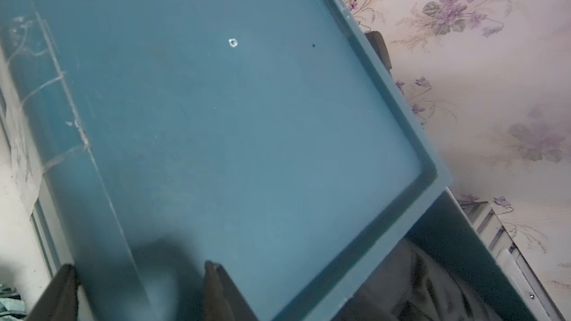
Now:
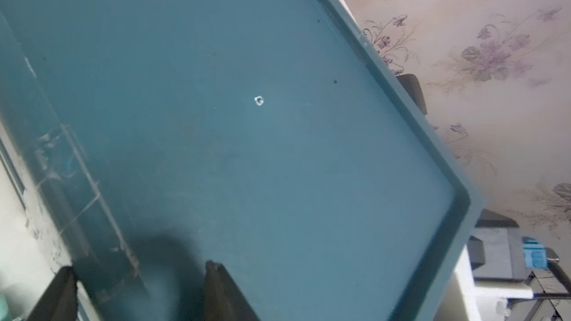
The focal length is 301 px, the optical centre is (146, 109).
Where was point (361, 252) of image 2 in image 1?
[310, 169]
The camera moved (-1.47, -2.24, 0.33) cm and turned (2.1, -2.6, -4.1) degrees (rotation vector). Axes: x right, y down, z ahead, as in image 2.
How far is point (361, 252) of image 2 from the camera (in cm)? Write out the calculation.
Match in image 1: (310, 169)
Lens distortion: small, but non-square pixels can throw off triangulation
Estimated depth ≈ 13.2 cm
